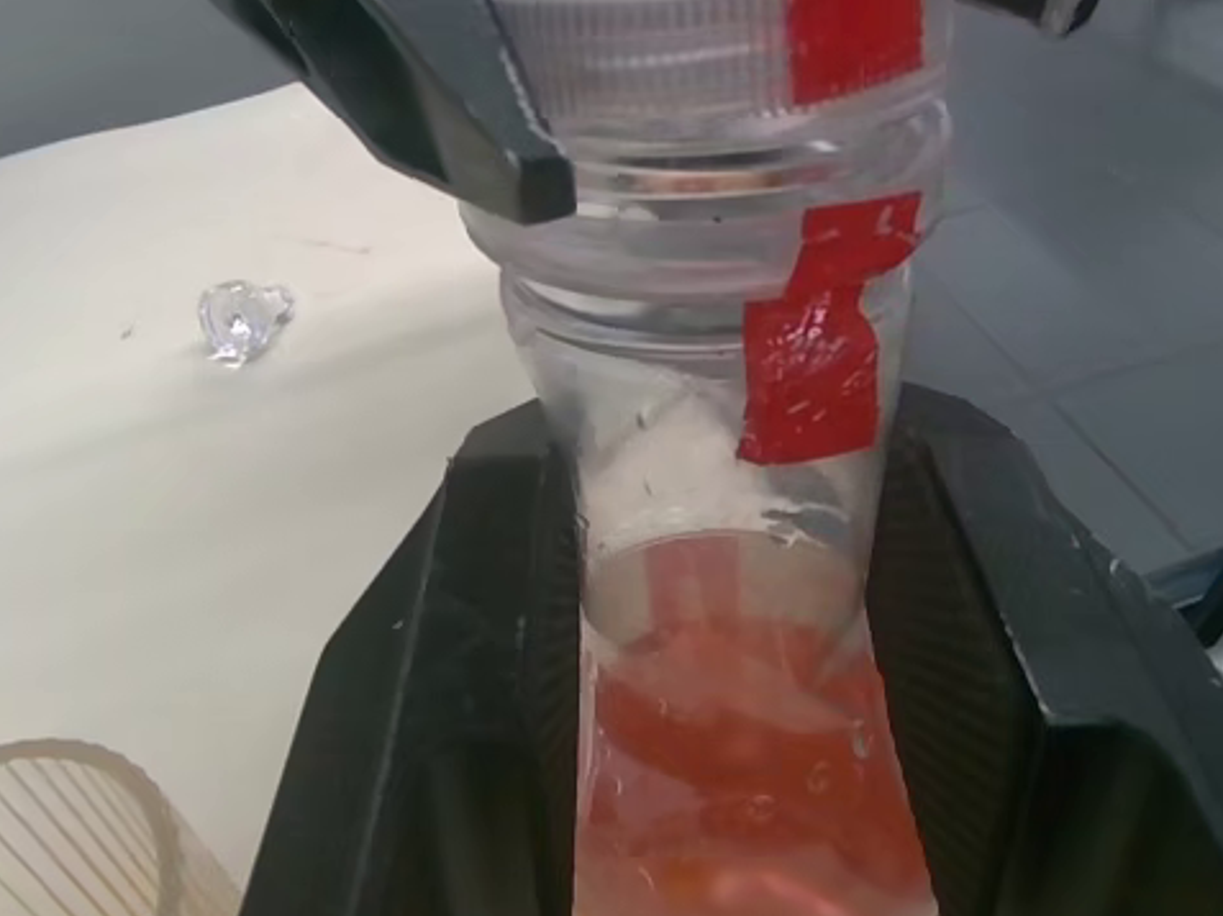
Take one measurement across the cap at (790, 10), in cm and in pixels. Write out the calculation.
Actual size ~ 2.9 cm
Endpoints: (498, 10), (949, 10)
Size in the image = 949 - 498 = 451 px
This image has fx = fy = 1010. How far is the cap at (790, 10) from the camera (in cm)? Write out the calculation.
Distance = focal length * actual size / size in the image = 1010 * 2.9 / 451 = 6.5 cm
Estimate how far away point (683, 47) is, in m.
0.061
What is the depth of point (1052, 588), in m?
0.062
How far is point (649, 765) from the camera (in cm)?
9.4
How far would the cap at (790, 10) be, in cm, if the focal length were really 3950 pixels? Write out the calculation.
Distance = focal length * actual size / size in the image = 3950 * 2.9 / 451 = 25.4 cm
